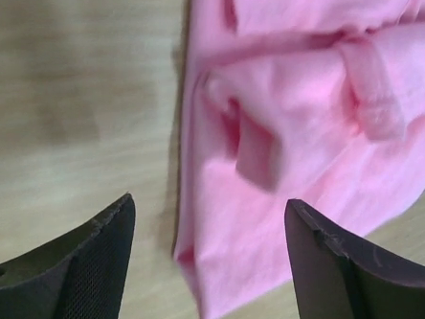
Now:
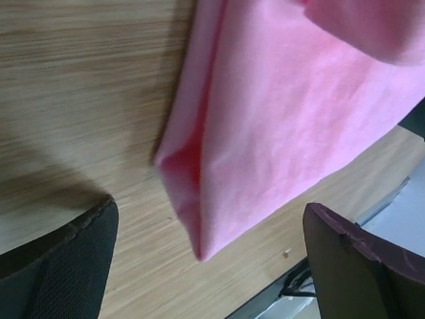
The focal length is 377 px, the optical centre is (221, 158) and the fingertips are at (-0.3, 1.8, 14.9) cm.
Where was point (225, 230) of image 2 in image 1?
[219, 302]
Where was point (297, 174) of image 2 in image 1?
[282, 264]
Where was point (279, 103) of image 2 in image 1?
[251, 213]
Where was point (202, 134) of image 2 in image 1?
[193, 237]
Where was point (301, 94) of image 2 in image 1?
[267, 208]
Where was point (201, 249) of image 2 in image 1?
[203, 316]
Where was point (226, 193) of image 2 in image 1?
[215, 276]
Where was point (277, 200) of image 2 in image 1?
[265, 283]
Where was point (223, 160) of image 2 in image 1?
[209, 253]
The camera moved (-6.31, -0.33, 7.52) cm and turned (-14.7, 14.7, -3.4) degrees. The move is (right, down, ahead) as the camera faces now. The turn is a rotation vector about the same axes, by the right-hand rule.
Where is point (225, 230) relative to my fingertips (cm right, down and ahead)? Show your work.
Same point in image 1: (219, 302)
Lens distortion: small
Without the rotation = (219, 302) rotated by (14.7, -14.7, 3.4) degrees = (117, 199)
Disparity in x = 117 − 225 = -108 px
Pixels from centre = 117 − 221 = -104 px
Depth = (focal length × move right − pixels from centre × move ahead) / disparity = (377 × (-6.31) − (-104) × 7.52) / (-108) = (-2378.87 − (-782.08)) / (-108) = -1596.79 / (-108) = 14.8 cm
Right of the camera = (x − centre x) × depth / focal length = (225 − 221) × 14.8 / 377 = 0.2 cm
Down from the camera = (y − centre y) × depth / focal length = (230 − 158) × 14.8 / 377 = 2.8 cm
Offset = (right, down, depth) − fingertips = (0.2, 2.8, 14.8) − (-0.3, 1.8, 14.9) = (0.5, 1.0, -0.1) cm
Would the fingertips close on that exact spot? yes
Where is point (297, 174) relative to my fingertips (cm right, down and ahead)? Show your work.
Same point in image 1: (282, 264)
Lens distortion: small
Without the rotation = (282, 264) rotated by (14.7, -14.7, 3.4) degrees = (180, 164)
Disparity in x = 180 − 297 = -117 px
Pixels from centre = 180 − 221 = -41 px
Depth = (focal length × move right − pixels from centre × move ahead) / disparity = (377 × (-6.31) − (-41) × 7.52) / (-117) = (-2378.87 − (-308.32)) / (-117) = -2070.55 / (-117) = 17.7 cm
Right of the camera = (x − centre x) × depth / focal length = (297 − 221) × 17.7 / 377 = 3.6 cm
Down from the camera = (y − centre y) × depth / focal length = (174 − 158) × 17.7 / 377 = 0.8 cm
Offset = (right, down, depth) − fingertips = (3.6, 0.8, 17.7) − (-0.3, 1.8, 14.9) = (3.9, -1.0, 2.8) cm
Would the fingertips close on that exact spot? no
